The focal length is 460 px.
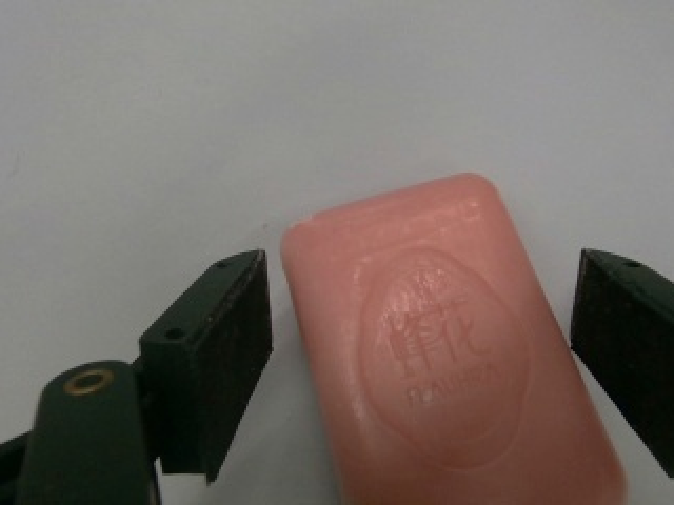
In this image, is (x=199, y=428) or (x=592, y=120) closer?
(x=199, y=428)

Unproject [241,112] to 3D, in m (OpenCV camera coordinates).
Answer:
(-0.030, -0.044, 0.148)

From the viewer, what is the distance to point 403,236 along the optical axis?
0.322 ft

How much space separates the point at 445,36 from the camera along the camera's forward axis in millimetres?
152

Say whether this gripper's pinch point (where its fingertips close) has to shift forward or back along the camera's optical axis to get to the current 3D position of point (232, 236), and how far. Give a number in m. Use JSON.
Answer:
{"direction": "forward", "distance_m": 0.020}

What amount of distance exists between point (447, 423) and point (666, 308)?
4.2 cm

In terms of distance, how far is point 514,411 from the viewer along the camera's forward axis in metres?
0.084

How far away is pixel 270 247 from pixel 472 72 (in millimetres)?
86

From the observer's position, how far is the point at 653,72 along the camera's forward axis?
5.50 inches

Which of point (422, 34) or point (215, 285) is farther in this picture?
point (422, 34)

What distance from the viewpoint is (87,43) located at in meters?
0.164

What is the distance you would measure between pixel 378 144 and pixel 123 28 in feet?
0.331

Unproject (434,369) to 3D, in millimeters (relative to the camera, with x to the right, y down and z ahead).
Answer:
(19, 23, 87)

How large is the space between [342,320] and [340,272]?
10mm

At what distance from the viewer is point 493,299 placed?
0.299ft

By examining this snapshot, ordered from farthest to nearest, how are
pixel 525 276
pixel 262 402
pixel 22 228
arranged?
1. pixel 22 228
2. pixel 262 402
3. pixel 525 276

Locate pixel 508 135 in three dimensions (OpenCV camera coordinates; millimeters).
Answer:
(53, -36, 136)

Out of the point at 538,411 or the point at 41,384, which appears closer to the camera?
the point at 538,411

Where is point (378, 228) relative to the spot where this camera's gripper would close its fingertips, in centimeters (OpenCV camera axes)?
(-1.0, -1.3, -1.3)

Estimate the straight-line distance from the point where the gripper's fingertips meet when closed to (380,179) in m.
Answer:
0.037

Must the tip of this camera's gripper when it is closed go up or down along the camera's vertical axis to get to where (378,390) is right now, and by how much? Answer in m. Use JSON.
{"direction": "down", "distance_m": 0.019}

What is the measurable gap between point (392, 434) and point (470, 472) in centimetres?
1.6

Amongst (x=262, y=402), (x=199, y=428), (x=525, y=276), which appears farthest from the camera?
(x=262, y=402)

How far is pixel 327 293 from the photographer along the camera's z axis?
96 mm

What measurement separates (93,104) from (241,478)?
0.406 feet

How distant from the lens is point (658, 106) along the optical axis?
5.33 inches

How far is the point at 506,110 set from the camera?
0.458 ft
